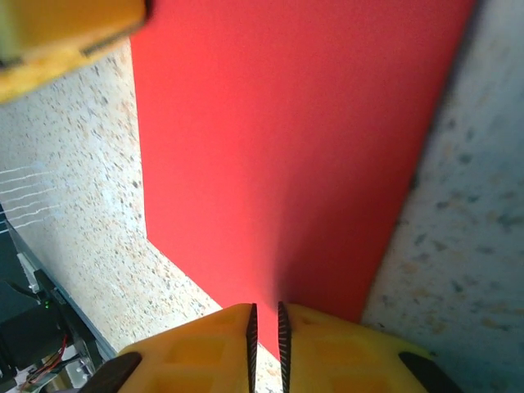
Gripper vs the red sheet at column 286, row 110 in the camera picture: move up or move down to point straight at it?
Up from the camera's view.
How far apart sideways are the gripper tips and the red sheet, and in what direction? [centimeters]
Best guess: 0.4 centimeters to the right.
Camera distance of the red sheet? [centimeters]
7.1 centimeters.
